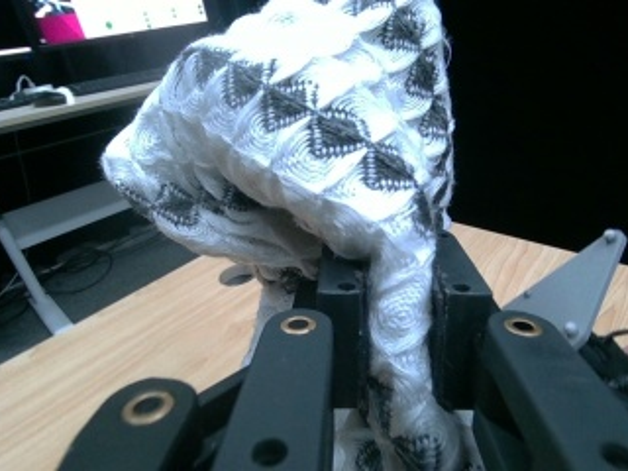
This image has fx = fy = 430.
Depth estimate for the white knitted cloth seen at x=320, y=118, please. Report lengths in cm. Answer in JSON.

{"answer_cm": 7.9}

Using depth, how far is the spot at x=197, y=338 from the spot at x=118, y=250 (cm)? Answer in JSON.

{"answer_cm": 178.5}

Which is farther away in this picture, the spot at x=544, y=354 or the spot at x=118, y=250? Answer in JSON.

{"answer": "spot at x=118, y=250"}

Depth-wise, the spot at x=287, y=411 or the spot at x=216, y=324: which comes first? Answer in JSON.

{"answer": "spot at x=287, y=411"}

